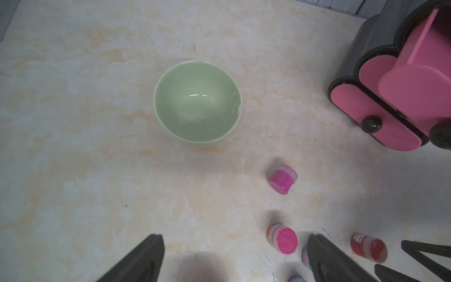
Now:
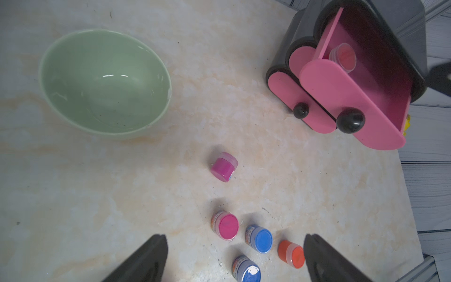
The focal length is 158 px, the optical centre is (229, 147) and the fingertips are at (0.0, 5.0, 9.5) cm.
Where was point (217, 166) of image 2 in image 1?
[276, 178]
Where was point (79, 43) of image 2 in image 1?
[178, 72]
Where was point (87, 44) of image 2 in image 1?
[183, 72]
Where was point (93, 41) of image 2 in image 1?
[187, 70]
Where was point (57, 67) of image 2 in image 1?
[163, 90]
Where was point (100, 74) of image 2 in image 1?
[187, 94]
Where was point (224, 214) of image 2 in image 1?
[282, 227]
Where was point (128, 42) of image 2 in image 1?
[211, 68]
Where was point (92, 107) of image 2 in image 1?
[180, 121]
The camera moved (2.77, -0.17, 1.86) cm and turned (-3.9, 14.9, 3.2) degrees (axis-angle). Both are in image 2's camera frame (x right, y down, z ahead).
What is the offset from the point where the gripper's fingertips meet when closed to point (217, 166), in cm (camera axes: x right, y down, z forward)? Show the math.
Same point in image 1: (276, 178)
Lens distortion: small
With the camera's turn undone = (276, 178) rotated by (3.9, -14.9, -3.2) degrees = (235, 164)
Shift in x = 235 - 217 = 18 px
Pixels from centre = 235 - 229 = 6 px
Depth = (focal length * move right - pixels from centre * move ahead) / shift = (158 * 2.77 - 6 * 1.86) / 18 = (437.66 - 11.16) / 18 = 426.5 / 18 = 23.7 cm
Right of the camera = (x - centre x) * depth / focal length = (217 - 229) * 23.7 / 158 = -1.8 cm
Down from the camera = (y - centre y) * depth / focal length = (166 - 147) * 23.7 / 158 = 2.9 cm
Offset = (right, down, depth) - fingertips = (-1.8, 2.9, 23.7) - (0.0, 5.0, 9.5) = (-1.8, -2.1, 14.2) cm
Between the fingers? no
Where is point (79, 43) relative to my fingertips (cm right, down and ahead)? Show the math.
Same point in image 1: (178, 72)
Lens distortion: small
With the camera's turn undone = (178, 72) rotated by (3.9, -14.9, -3.2) degrees = (118, 51)
Shift in x = 118 - 79 = 39 px
Pixels from centre = 118 - 229 = -111 px
Depth = (focal length * move right - pixels from centre * move ahead) / shift = (158 * 2.77 - (-111) * 1.86) / 39 = (437.66 - (-206.46)) / 39 = 644.12 / 39 = 16.5 cm
Right of the camera ~ -15.7 cm
Down from the camera ~ -10.2 cm
Offset = (right, down, depth) - fingertips = (-15.7, -10.2, 16.5) - (0.0, 5.0, 9.5) = (-15.7, -15.2, 7.0) cm
Between the fingers? no
